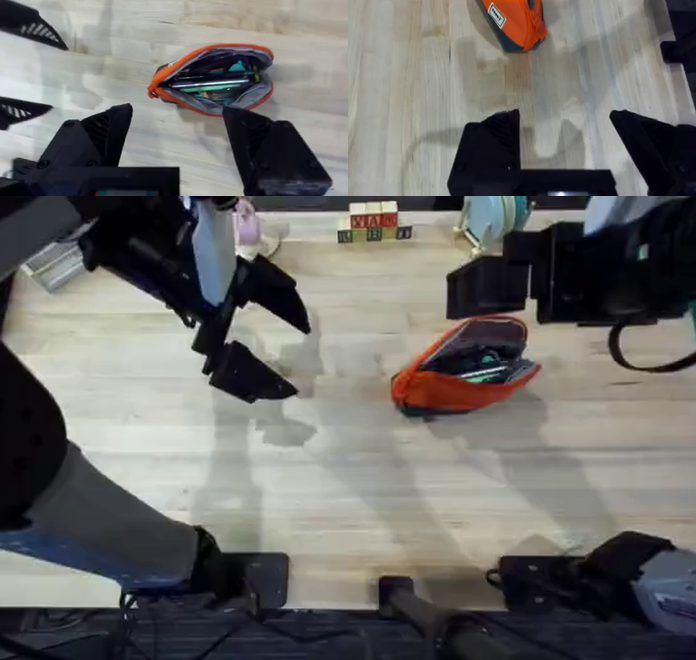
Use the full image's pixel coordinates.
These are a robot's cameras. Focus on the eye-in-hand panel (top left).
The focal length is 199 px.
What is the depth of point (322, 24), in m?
0.37
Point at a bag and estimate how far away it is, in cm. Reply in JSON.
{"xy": [163, 77], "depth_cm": 33.9}
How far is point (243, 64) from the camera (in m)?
0.37
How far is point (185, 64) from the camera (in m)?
0.32
